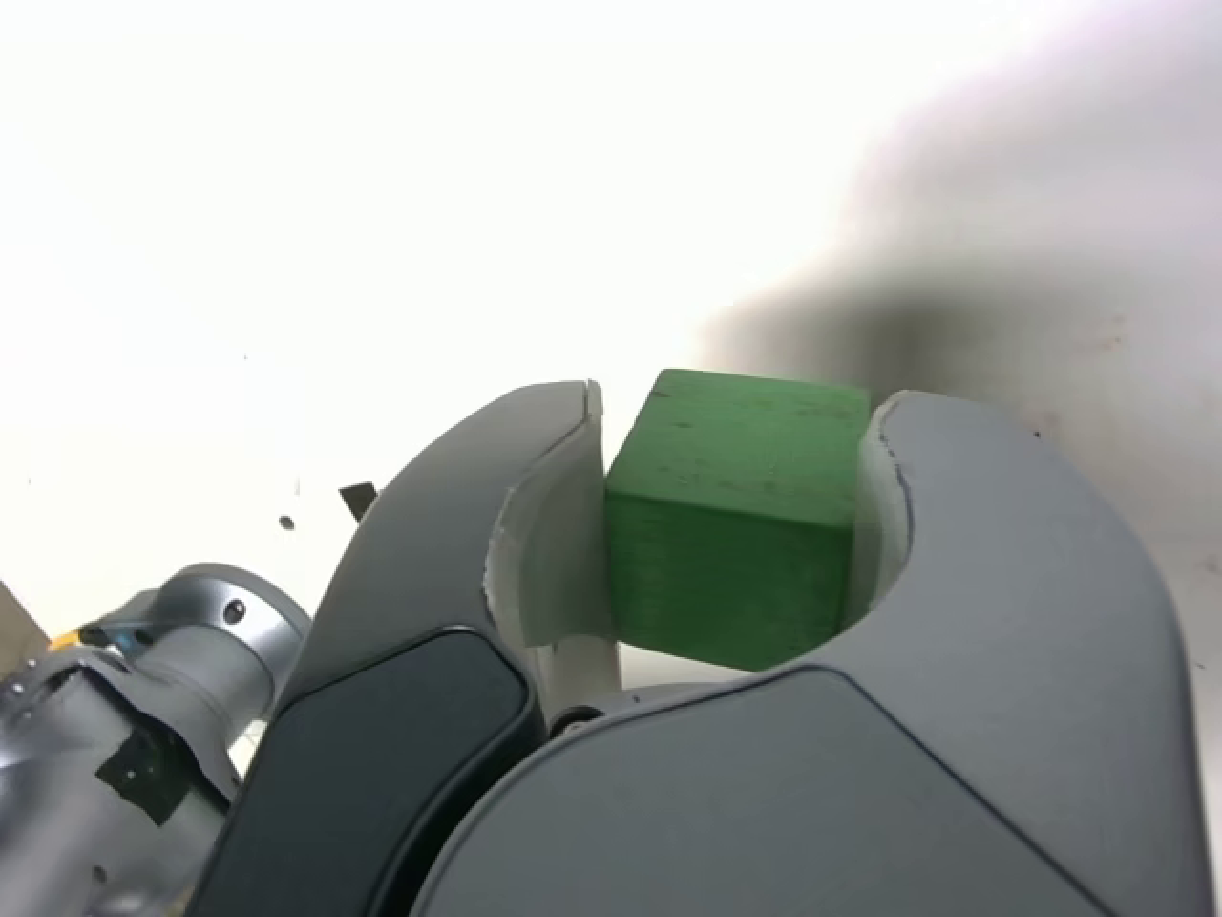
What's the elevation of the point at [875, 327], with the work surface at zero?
0.0 centimeters.
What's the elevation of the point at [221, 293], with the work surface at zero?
0.0 centimeters.
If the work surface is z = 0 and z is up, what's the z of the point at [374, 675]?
21.2 centimeters.
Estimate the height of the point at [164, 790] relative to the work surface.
9.5 centimeters.
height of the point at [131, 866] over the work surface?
12.3 centimeters.
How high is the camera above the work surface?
25.7 centimeters.
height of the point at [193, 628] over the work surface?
2.7 centimeters.
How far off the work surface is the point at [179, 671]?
5.3 centimeters.
